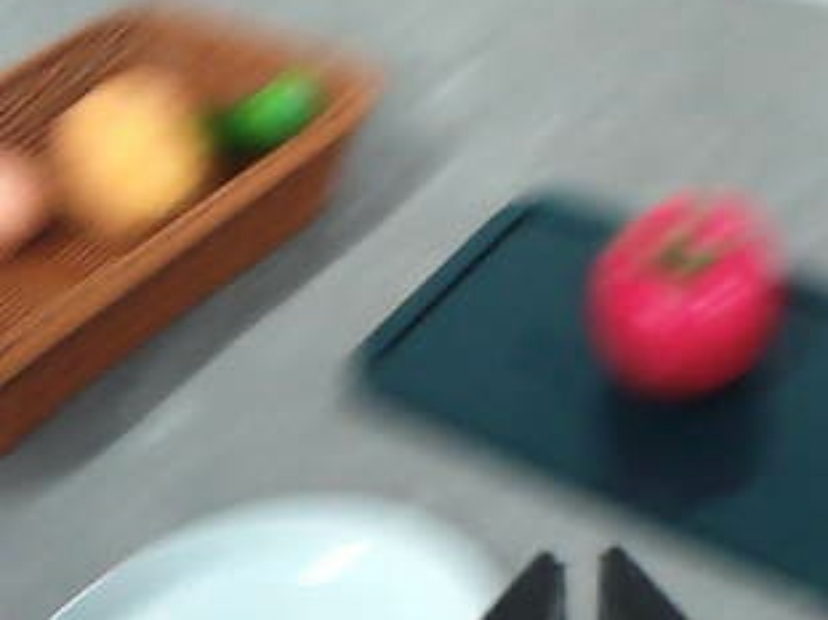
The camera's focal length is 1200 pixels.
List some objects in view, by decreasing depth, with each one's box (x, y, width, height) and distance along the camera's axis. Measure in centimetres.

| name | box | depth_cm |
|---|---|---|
| green vegetable | [208, 69, 114, 85] | 58.7 |
| red tomato | [586, 194, 197, 205] | 47.5 |

